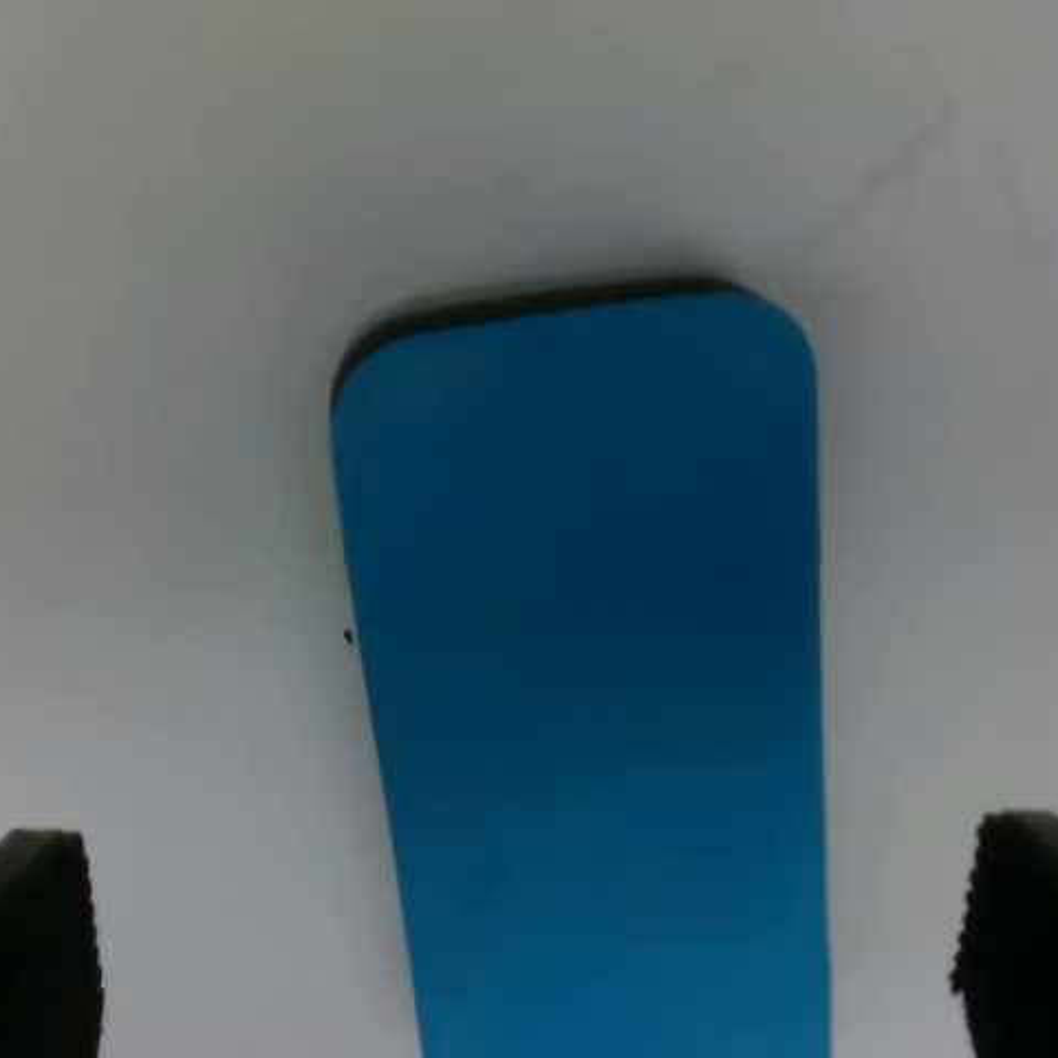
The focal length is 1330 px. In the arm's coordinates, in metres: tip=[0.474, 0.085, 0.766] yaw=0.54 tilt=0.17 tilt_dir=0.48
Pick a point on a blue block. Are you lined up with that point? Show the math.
Blue block: pixel (580, 474)
Spot straight below the gripper: (480, 701)
Error right in the image ≈ 0.011 m
Error up in the image ≈ 0.026 m
Image right, in the arm's axes = (cos(yaw), sin(yaw)) = (cos(0.54), sin(0.54)) = (0.858, 0.514)
Image up, in the arm's axes = (-sin(yaw), cos(yaw)) = (-0.514, 0.858)
Move = error right × image right + error up × image up = 0.011 × (0.858, 0.514) + 0.026 × (-0.514, 0.858) = (-0.004, 0.028) m
Target = tip + move = (0.474, 0.085) + (-0.004, 0.028) = (0.470, 0.113) m
Distance to move = √((-0.004)² + 0.028²) = 0.028 m
Lined up (within 0.02 m)? 0.028 ≥ 0.02, so no
